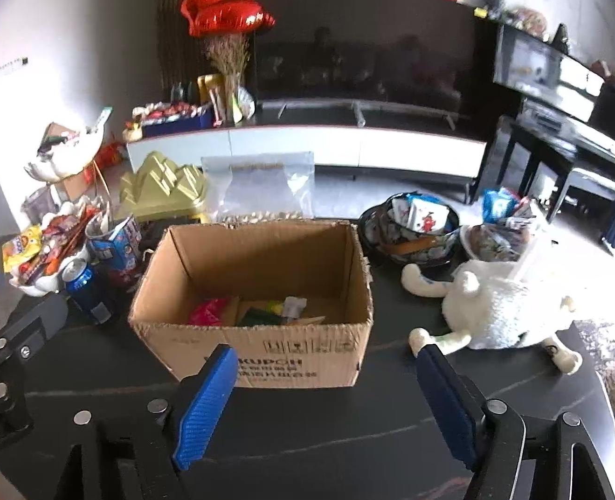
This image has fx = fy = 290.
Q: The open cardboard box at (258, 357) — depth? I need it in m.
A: 0.267
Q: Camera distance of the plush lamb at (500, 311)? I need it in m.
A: 0.310
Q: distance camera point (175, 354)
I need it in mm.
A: 271
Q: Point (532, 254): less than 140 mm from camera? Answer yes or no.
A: no
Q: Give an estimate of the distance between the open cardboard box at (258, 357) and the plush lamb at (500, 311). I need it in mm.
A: 307
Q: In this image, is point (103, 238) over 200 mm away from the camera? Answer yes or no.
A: yes
